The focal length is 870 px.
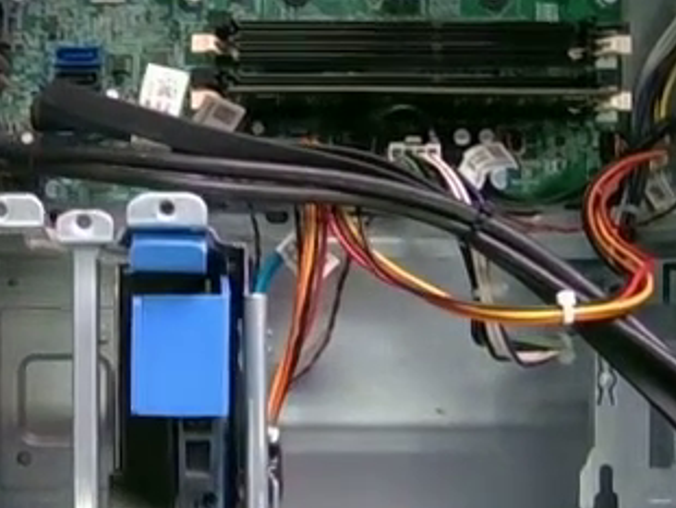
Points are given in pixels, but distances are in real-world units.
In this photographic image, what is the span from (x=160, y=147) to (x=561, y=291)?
4.94 inches

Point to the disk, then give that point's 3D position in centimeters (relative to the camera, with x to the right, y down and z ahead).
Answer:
(169, 334), at (-3.6, 1.7, 18.2)

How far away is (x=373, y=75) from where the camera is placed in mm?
329

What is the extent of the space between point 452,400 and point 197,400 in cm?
18.6

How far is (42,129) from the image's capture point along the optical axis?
0.286 meters

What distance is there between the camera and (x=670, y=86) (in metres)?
0.342

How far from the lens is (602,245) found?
0.300 meters

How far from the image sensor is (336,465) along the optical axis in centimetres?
34.3

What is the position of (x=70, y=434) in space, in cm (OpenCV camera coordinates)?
(-10.4, 7.1, 32.4)

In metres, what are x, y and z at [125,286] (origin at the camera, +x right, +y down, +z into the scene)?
(-0.046, 0.007, 0.182)

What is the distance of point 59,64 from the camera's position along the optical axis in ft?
1.008

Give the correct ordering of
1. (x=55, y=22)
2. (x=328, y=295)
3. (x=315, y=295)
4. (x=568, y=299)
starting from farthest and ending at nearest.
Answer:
(x=328, y=295) > (x=55, y=22) > (x=315, y=295) > (x=568, y=299)

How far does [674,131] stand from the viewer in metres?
0.345

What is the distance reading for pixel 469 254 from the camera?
285mm

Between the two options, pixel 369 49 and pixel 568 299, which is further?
pixel 369 49

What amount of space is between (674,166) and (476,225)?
3.09 inches

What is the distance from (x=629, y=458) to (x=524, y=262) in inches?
3.23

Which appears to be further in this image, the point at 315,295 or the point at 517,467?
the point at 517,467
